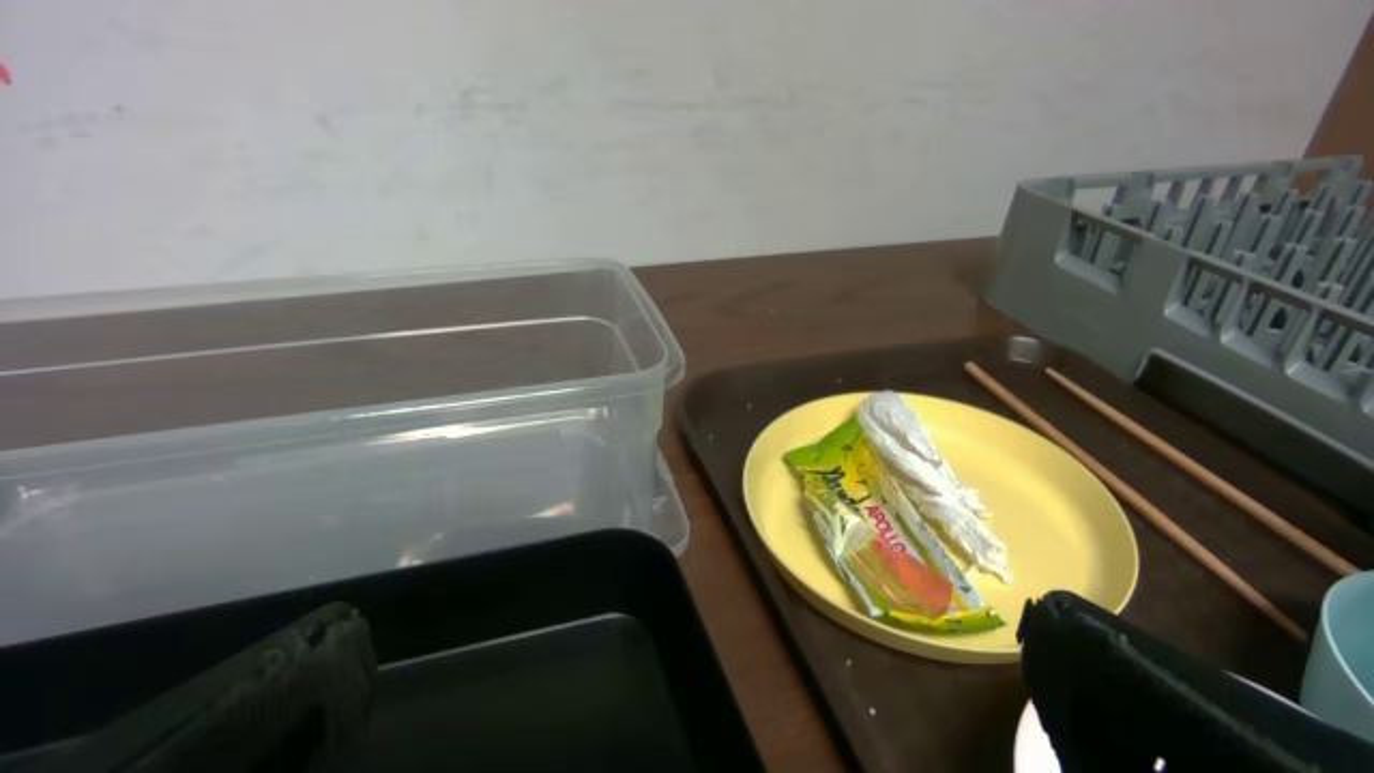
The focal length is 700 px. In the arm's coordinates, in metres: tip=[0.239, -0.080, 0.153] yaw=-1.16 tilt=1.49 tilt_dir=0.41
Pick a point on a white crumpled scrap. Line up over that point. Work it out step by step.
White crumpled scrap: pixel (926, 484)
Going straight down, the gripper lands: below the picture
Gap right in the picture ≈ 0.127 m
Gap up in the picture ≈ 0.209 m
Picture right, in the arm's axes = (cos(yaw), sin(yaw)) = (cos(-1.16), sin(-1.16)) = (0.399, -0.917)
Picture up, in the arm's axes = (-sin(yaw), cos(yaw)) = (0.917, 0.399)
Move = gap right × picture right + gap up × picture up = 0.127 × (0.399, -0.917) + 0.209 × (0.917, 0.399) = (0.242, -0.033) m
Goal = tip + move = (0.239, -0.080) + (0.242, -0.033) = (0.481, -0.113) m
Distance to move = √(0.242² + (-0.033)²) = 0.244 m
Lined up already (within 0.02 m)? 0.244 ≥ 0.02, so no
